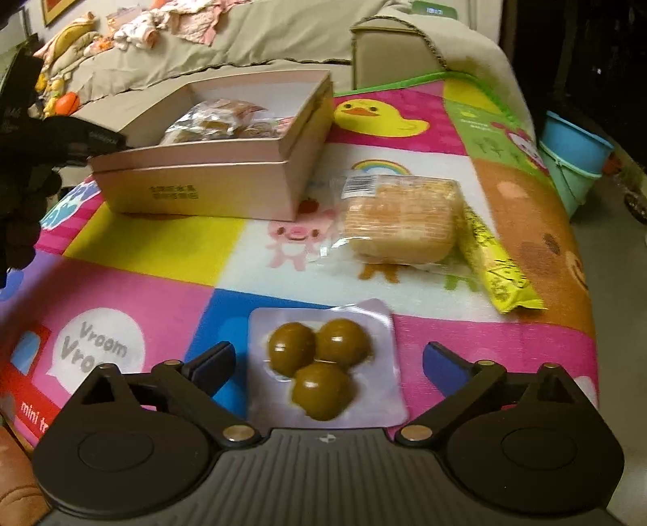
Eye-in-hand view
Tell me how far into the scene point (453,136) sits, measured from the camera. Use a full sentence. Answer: Relative to the camera, point (453,136) sits at a depth of 12.4 in.
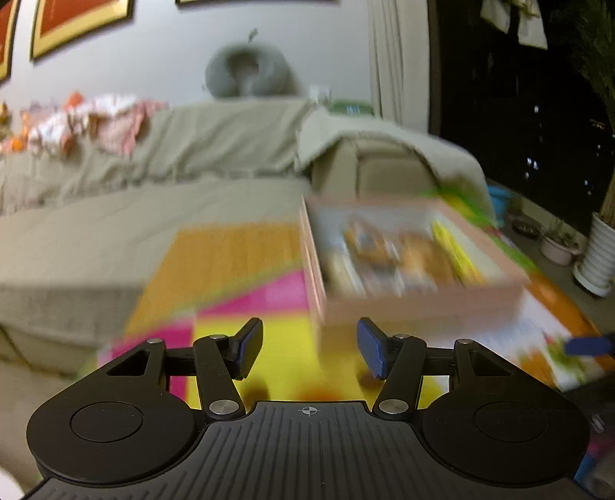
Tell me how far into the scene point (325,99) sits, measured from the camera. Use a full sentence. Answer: Relative to the camera, point (325,99) sits at a depth of 44.0 in.
